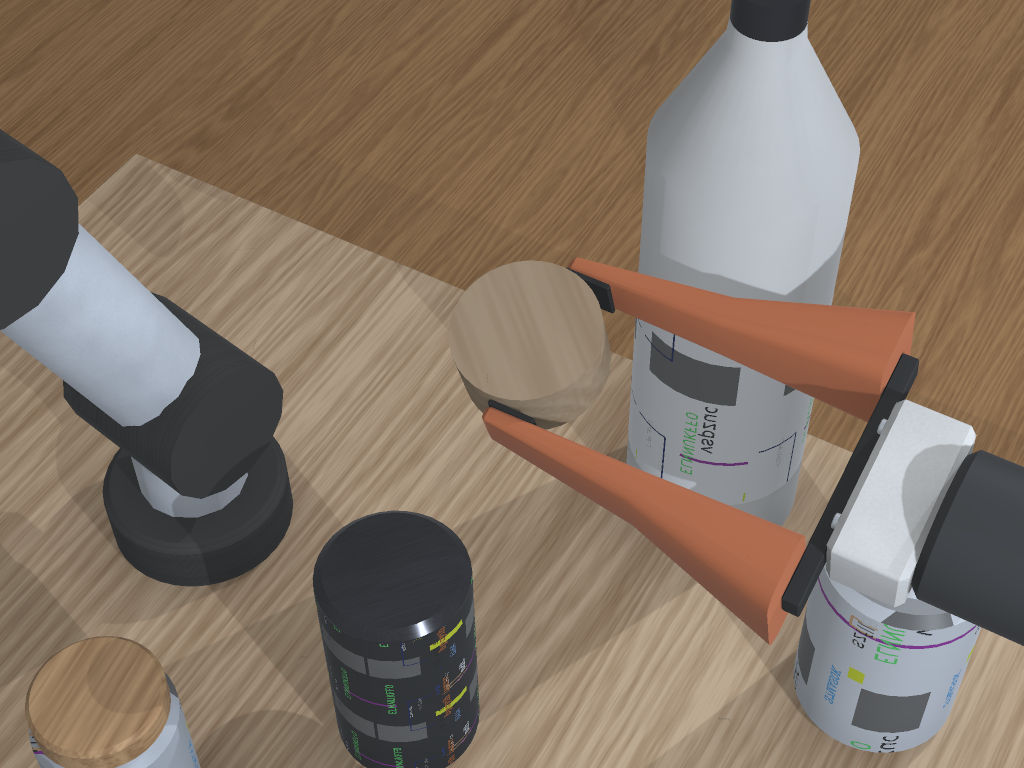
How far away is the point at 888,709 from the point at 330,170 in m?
1.313

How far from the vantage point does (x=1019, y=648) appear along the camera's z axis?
0.805 meters

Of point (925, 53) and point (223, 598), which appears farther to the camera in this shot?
point (925, 53)

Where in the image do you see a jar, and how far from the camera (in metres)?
(107,709), 0.682 metres

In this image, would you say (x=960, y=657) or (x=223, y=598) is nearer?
(x=960, y=657)

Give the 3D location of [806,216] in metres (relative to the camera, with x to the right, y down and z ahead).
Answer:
(0.118, -0.067, 0.675)

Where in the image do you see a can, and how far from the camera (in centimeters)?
(399, 639), 67.4 centimeters

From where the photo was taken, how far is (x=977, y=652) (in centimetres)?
80.4

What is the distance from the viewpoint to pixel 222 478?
788 mm

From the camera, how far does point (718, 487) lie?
2.635 feet

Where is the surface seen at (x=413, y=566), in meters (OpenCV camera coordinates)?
(-0.041, 0.075, 0.693)

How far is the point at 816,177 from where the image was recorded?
2.194 feet

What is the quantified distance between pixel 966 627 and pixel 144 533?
0.386 meters

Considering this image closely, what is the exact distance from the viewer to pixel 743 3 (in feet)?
2.080

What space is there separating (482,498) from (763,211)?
0.264m

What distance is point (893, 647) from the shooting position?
0.698 meters

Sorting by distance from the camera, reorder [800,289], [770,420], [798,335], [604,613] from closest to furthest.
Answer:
[798,335] < [800,289] < [770,420] < [604,613]

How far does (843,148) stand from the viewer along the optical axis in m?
0.677

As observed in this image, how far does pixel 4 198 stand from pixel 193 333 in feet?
0.671
